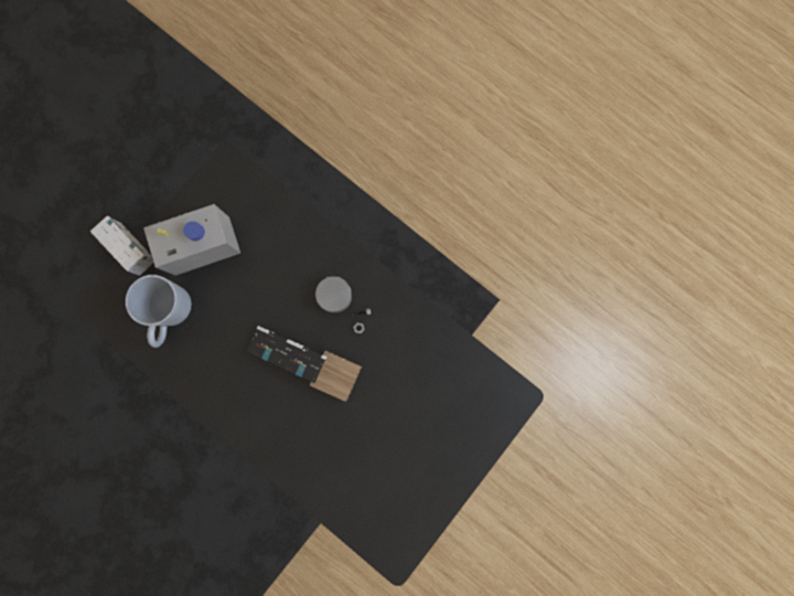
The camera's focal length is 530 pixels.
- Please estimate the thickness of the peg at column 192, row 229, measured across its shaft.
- About 2.8 cm.
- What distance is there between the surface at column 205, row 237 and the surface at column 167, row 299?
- About 14.1 cm.
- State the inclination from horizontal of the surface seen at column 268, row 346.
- About 12°.
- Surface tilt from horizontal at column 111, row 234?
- About 0°.
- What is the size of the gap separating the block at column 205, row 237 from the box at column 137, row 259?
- About 2.3 cm.
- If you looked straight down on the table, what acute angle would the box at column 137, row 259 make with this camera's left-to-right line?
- About 46°.
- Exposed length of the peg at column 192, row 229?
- About 1.5 cm.
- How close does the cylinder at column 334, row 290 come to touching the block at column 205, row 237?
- About 14.7 cm.
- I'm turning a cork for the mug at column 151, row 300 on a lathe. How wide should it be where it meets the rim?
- About 7.3 cm.
